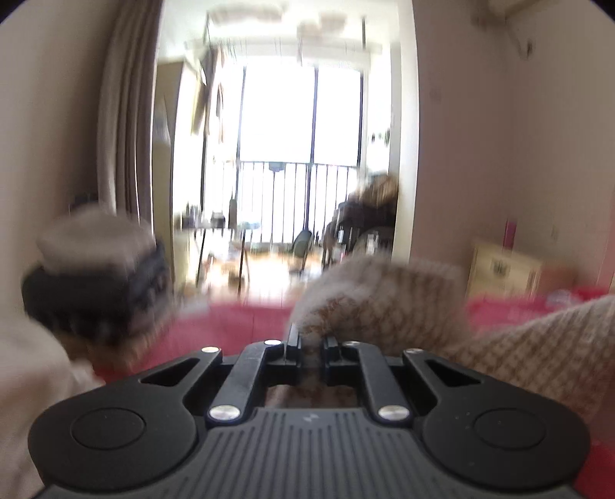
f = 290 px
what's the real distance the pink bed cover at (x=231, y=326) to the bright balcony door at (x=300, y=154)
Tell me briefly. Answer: Somewhere around 2.72 m.
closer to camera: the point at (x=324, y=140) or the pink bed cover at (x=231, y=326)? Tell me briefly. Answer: Going with the pink bed cover at (x=231, y=326).
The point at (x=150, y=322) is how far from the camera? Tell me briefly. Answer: About 0.45 m from the camera.
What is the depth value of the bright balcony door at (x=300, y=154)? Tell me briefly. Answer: About 2.97 m from the camera.
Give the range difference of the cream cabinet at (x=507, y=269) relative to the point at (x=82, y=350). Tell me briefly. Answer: Looks like 0.86 m.
